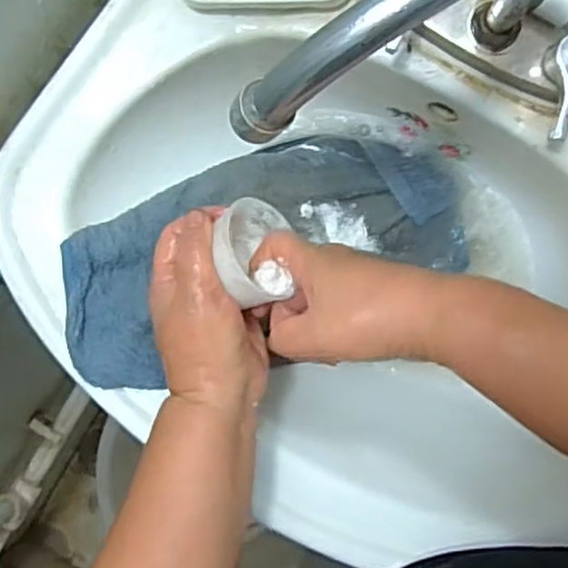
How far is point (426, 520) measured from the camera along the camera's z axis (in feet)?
1.54

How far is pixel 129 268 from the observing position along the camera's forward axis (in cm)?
48.7

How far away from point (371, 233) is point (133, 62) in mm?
216

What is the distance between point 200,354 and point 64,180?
0.569 ft

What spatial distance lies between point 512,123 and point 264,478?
0.28m

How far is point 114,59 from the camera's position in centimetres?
45.7

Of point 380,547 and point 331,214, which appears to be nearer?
point 380,547

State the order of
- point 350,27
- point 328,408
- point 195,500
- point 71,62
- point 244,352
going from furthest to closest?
point 328,408 > point 71,62 > point 244,352 > point 195,500 > point 350,27

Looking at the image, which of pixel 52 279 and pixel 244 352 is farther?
pixel 52 279

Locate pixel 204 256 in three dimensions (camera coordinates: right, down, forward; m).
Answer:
(-0.044, -0.016, 0.385)

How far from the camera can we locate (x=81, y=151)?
0.47 metres

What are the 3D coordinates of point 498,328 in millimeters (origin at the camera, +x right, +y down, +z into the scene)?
(103, 20, 334)

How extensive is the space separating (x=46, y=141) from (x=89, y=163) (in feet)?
0.10

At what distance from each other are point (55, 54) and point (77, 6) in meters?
0.04

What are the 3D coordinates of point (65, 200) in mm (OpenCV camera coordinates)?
(-149, -58, 471)

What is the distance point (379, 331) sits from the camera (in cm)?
36.0

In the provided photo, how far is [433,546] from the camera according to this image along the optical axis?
46.1 cm

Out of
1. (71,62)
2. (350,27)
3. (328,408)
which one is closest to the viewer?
(350,27)

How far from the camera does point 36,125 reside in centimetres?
45.8

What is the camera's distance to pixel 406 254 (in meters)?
0.53

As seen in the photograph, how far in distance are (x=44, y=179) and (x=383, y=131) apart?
9.96 inches

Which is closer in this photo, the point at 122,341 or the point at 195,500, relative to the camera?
the point at 195,500

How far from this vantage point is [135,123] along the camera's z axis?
0.48 meters
